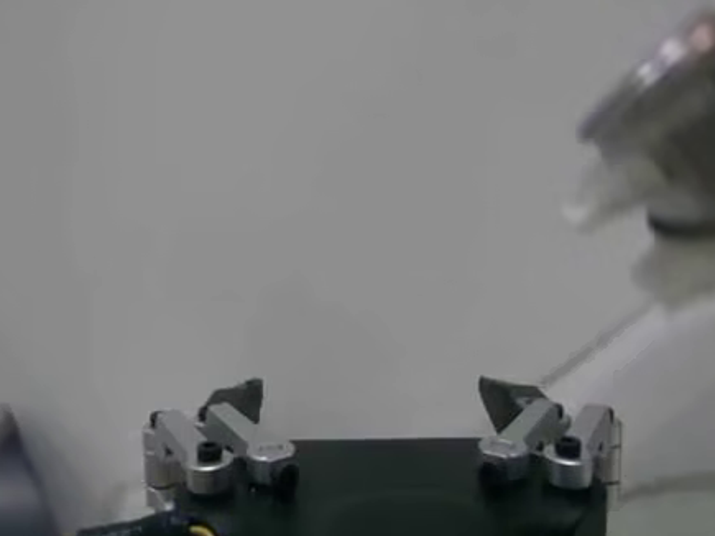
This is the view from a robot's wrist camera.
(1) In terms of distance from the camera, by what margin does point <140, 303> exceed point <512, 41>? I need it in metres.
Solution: 0.119
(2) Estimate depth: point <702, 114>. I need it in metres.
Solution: 0.219
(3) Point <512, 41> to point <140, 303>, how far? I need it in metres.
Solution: 0.561
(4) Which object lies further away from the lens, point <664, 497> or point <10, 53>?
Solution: point <10, 53>
